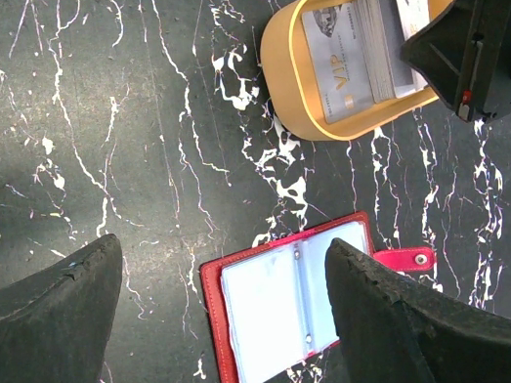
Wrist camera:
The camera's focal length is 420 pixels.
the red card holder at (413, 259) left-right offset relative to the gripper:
6.5 in to the right
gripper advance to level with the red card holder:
4.3 in
